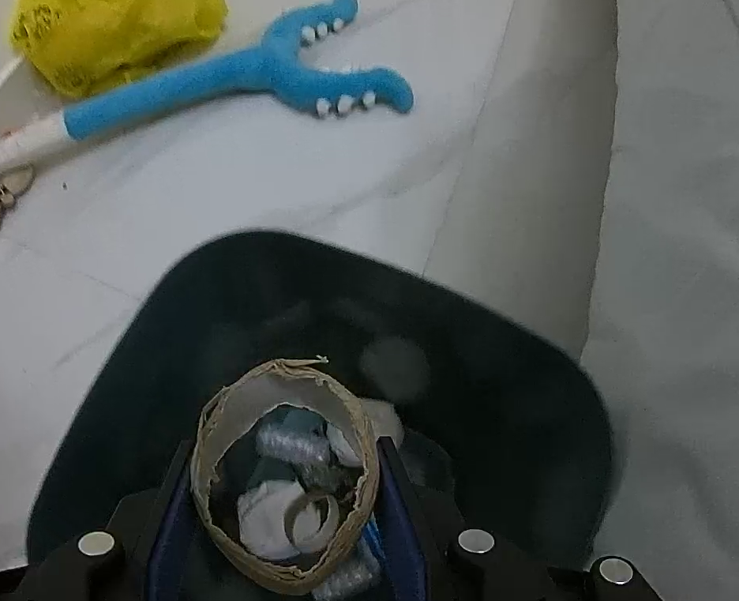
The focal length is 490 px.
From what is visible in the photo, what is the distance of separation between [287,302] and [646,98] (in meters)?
0.29

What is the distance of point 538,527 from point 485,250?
0.35m

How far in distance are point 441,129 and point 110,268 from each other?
45.0cm

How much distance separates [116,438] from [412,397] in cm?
23.4

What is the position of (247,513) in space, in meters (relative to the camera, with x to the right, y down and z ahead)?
(-0.105, 0.192, 0.397)

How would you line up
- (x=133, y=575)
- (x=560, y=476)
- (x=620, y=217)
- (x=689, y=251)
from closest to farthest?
(x=133, y=575) < (x=689, y=251) < (x=560, y=476) < (x=620, y=217)

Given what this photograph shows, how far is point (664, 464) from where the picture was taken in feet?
0.47

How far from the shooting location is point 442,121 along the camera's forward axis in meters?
0.59

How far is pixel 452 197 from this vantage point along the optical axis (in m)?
0.55

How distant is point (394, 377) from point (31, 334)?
0.47m

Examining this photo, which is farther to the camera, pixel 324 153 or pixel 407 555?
pixel 324 153

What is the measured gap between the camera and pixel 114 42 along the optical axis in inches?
22.12

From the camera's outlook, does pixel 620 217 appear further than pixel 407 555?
Yes

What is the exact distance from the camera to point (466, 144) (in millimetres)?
581

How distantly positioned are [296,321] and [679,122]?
0.854 feet

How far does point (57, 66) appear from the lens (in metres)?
0.55

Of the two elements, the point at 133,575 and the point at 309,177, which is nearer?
the point at 133,575

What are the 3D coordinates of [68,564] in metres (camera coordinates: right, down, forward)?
(-0.047, 0.043, 0.059)

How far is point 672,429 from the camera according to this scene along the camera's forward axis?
0.15m

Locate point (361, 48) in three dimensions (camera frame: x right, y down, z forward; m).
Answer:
(0.002, -0.373, 0.654)

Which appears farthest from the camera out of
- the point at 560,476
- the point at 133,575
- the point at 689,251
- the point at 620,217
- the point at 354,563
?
the point at 354,563

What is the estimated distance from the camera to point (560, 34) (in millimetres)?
666

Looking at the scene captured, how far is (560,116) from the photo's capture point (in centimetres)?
59.8
